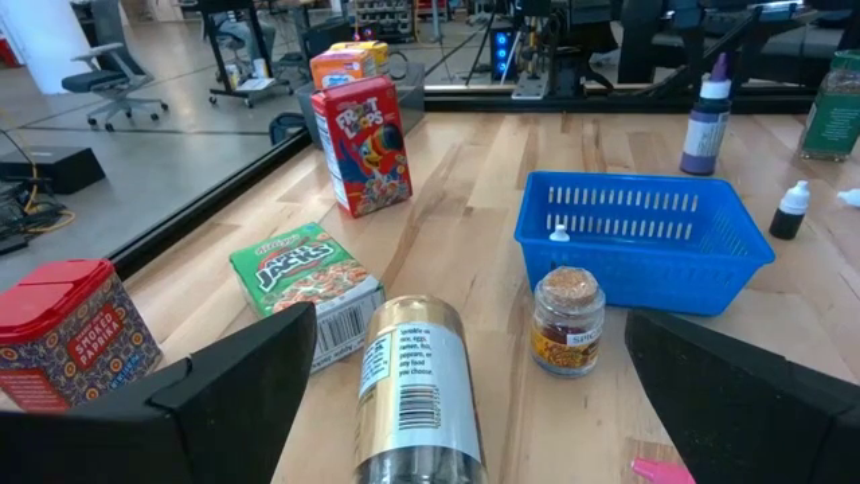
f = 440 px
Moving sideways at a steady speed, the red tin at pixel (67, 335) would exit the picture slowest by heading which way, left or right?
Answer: right
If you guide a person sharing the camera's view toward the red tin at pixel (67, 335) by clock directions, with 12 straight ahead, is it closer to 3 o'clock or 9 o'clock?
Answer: 9 o'clock
